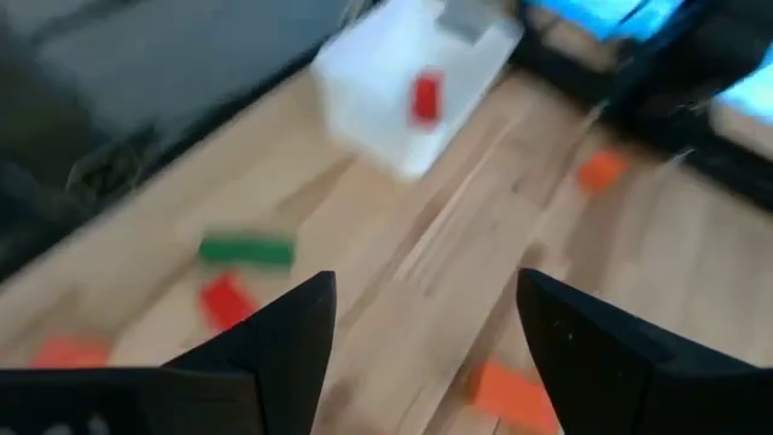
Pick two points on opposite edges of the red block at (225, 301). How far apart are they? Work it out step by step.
Actual span ≈ 3.0 cm
Endpoints: (206, 316), (241, 290)
Span in the image = √((241 - 206)² + (316 - 290)²) = 44 px
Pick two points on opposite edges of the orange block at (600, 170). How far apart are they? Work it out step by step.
Actual span ≈ 3.4 cm
Endpoints: (589, 159), (612, 182)
Span in the image = √((612 - 589)² + (182 - 159)²) = 33 px
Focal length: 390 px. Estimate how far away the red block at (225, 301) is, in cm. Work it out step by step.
Distance from the camera = focal length × actual span / span in the image = 390 × 3.0 / 44 = 26.6 cm
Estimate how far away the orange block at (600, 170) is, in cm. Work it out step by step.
Distance from the camera = focal length × actual span / span in the image = 390 × 3.4 / 33 = 40.2 cm
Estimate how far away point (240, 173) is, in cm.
37.2
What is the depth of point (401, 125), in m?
0.339
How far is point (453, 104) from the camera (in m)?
0.454
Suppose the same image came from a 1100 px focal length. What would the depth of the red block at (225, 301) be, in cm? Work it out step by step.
Distance from the camera = focal length × actual span / span in the image = 1100 × 3.0 / 44 = 75.0 cm
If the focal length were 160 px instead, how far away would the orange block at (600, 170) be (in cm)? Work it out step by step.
Distance from the camera = focal length × actual span / span in the image = 160 × 3.4 / 33 = 16.5 cm
